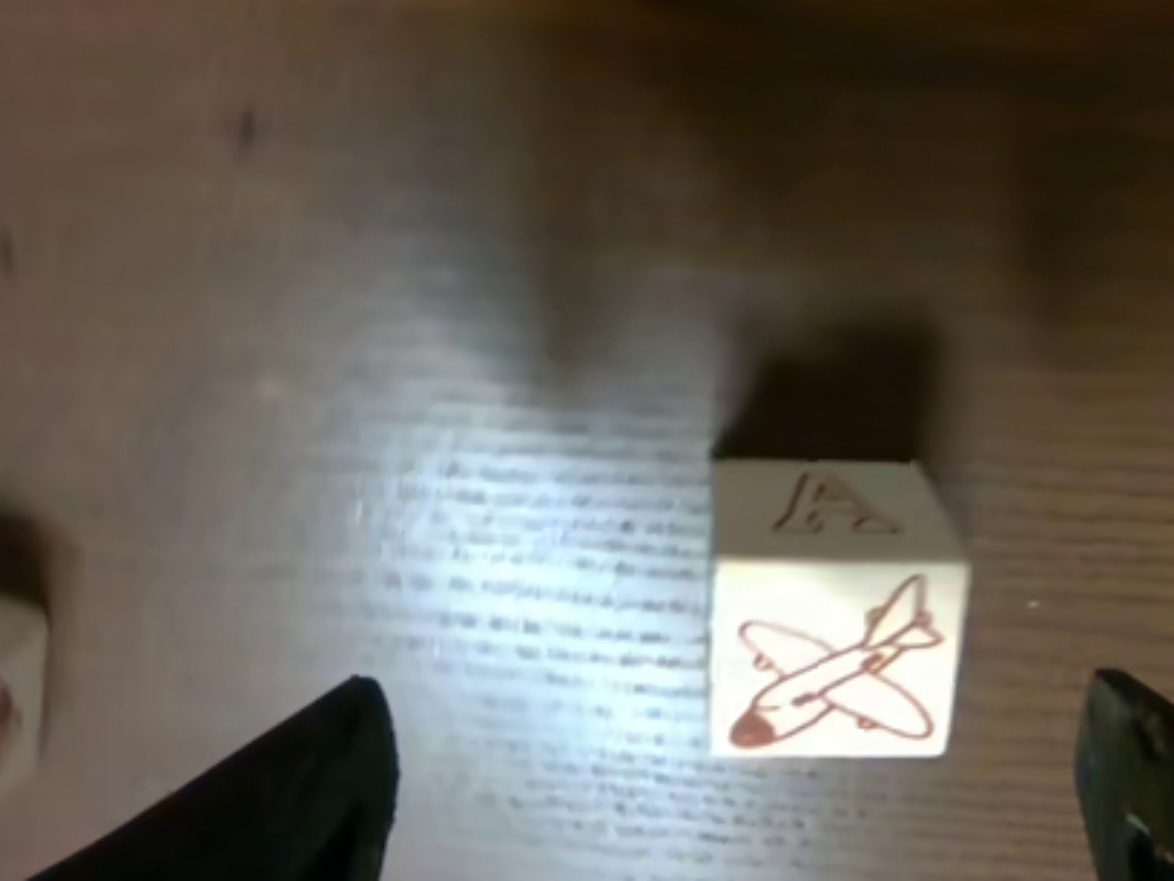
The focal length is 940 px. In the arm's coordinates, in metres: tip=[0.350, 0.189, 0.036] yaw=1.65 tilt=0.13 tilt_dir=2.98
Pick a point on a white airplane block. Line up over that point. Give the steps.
White airplane block: at (833, 632)
Where the gripper would land: (712, 661)
Gap right in the image ~ 0.014 m
Gap up in the image ~ 0.004 m
Image right, in the arm's axes = (cos(yaw), sin(yaw)) = (cos(1.65), sin(1.65)) = (-0.079, 0.997)
Image up, in the arm's axes = (-sin(yaw), cos(yaw)) = (-0.997, -0.079)
Move = gap right * image right + gap up * image up = 0.014 * (-0.079, 0.997) + 0.004 * (-0.997, -0.079) = (-0.005, 0.014) m
New position = tip + move = (0.350, 0.189) + (-0.005, 0.014) = (0.345, 0.203) m
Distance to move = sqrt((-0.005)**2 + 0.014**2) = 0.015 m
Lined up already (within 0.02 m)? 0.015 < 0.02, so yes
